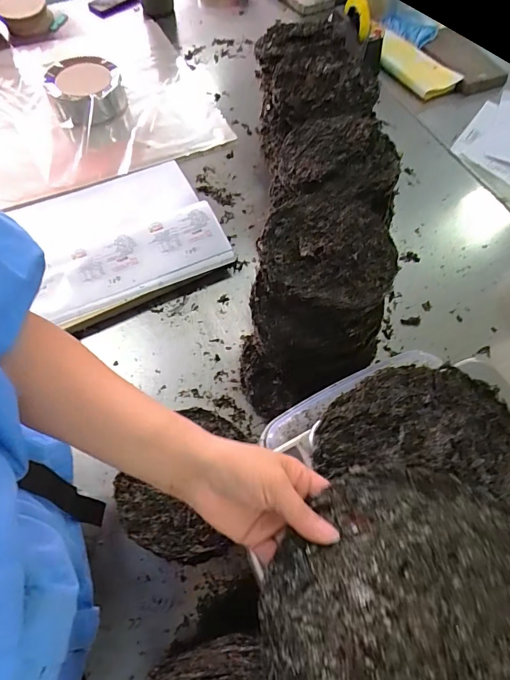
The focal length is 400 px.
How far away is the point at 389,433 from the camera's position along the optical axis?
0.386 m

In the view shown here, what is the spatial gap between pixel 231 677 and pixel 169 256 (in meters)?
0.687

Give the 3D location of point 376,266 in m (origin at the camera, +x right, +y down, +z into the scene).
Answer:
(0.176, -0.107, 0.582)

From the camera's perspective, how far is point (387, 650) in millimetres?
240

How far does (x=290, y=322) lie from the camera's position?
58.0 cm

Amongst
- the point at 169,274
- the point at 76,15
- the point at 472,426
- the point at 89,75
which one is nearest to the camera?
the point at 472,426

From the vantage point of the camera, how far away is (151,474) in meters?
0.309

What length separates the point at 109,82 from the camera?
1.084 meters

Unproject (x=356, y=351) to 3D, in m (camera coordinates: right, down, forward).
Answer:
(0.152, 0.017, 0.599)

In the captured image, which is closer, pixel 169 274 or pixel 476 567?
pixel 476 567

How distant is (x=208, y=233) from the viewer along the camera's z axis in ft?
2.778

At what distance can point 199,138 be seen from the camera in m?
1.085

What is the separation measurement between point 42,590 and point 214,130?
1.113 metres

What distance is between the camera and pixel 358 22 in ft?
4.003

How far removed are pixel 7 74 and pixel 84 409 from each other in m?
1.279

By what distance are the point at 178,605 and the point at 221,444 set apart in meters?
0.422

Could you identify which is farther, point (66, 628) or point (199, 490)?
point (66, 628)

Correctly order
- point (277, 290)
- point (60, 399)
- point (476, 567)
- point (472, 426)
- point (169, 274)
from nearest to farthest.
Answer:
1. point (476, 567)
2. point (60, 399)
3. point (472, 426)
4. point (277, 290)
5. point (169, 274)

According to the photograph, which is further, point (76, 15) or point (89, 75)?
point (76, 15)

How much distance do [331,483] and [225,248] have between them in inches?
24.82

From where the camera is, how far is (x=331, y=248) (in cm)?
57.5

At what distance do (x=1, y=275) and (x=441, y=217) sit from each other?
0.950 metres

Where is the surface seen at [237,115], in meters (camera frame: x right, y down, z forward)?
(-0.048, -0.619, 1.101)
